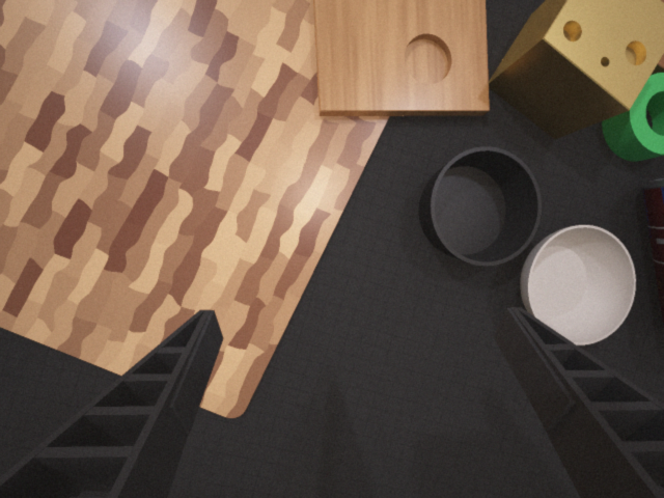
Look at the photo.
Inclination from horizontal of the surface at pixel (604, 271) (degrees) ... 51
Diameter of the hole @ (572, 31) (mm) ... 12
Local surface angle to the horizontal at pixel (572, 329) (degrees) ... 55
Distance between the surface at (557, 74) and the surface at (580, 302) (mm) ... 160
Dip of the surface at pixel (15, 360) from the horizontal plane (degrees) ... 0
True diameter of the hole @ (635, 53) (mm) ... 14
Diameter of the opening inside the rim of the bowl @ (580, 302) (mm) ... 77
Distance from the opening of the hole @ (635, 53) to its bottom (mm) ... 5
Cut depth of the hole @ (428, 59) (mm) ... 5
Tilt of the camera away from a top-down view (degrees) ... 7
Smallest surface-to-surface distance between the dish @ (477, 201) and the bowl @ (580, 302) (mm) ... 8
